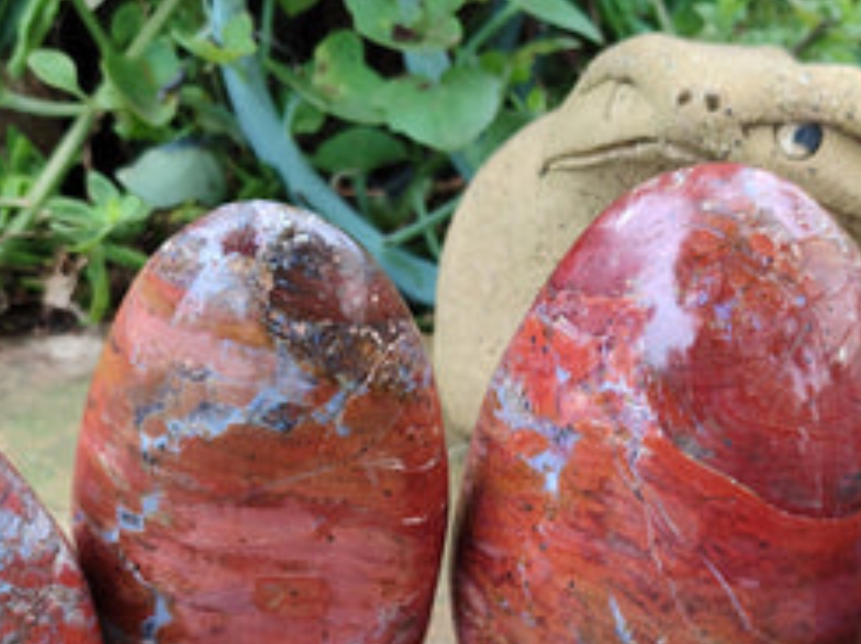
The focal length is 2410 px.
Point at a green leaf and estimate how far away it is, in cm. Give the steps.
Pixel: (407, 96)
Edges: (313, 71), (495, 117)
Apparent size = sqrt((495 - 313)^2 + (117 - 71)^2) = 188 px
Physical size ≈ 5.2 cm
Depth = focal length * physical size / apparent size = 2410 * 5.2 / 188 = 66.7 cm
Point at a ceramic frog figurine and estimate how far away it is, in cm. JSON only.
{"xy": [806, 145], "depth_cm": 60.1}
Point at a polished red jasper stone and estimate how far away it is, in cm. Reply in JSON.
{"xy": [687, 481], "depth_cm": 50.2}
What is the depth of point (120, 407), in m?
0.51
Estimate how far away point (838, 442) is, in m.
0.50
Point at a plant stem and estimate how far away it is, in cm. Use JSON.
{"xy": [246, 71], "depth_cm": 67.8}
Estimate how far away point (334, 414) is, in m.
0.50
